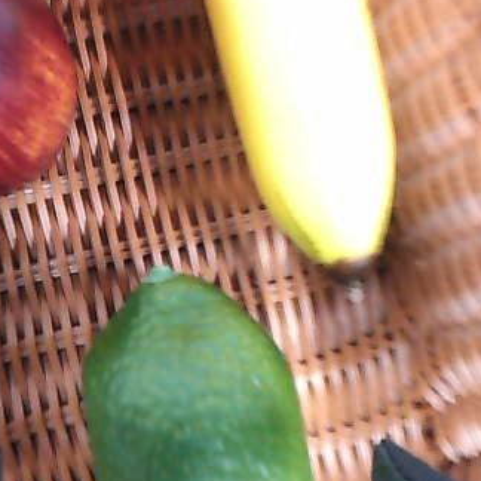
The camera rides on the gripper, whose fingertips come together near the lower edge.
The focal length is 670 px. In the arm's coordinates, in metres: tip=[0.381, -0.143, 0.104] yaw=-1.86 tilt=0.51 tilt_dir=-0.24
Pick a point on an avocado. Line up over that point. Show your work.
Avocado: pixel (201, 455)
Where the gripper would land: (196, 455)
Error right in the image: about 0.001 m
Error up in the image: about 0.000 m
Image right, in the arm's axes = (cos(yaw), sin(yaw)) = (cos(-1.86), sin(-1.86)) = (-0.285, -0.958)
Image up, in the arm's axes = (-sin(yaw), cos(yaw)) = (0.958, -0.285)
Move = error right * image right + error up * image up = 0.001 * (-0.285, -0.958) + 0.000 * (0.958, -0.285) = (0.000, -0.001) m
Target = tip + move = (0.381, -0.143) + (0.000, -0.001) = (0.381, -0.144) m
Distance to move = sqrt(0.000^2 + (-0.001)^2) = 0.001 m
Lined up before the move (within 0.02 m)? 0.001 < 0.02, so yes
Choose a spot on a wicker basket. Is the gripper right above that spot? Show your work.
Wicker basket: pixel (474, 315)
Where the gripper would land: (196, 455)
Error right in the image: about 0.071 m
Error up in the image: about 0.033 m
Image right, in the arm's axes = (cos(yaw), sin(yaw)) = (cos(-1.86), sin(-1.86)) = (-0.285, -0.958)
Image up, in the arm's axes = (-sin(yaw), cos(yaw)) = (0.958, -0.285)
Move = error right * image right + error up * image up = 0.071 * (-0.285, -0.958) + 0.033 * (0.958, -0.285) = (0.011, -0.077) m
Target = tip + move = (0.381, -0.143) + (0.011, -0.077) = (0.392, -0.220) m
Distance to move = sqrt(0.011^2 + (-0.077)^2) = 0.078 m
Lined up (within 0.02 m)? 0.078 >= 0.02, so no
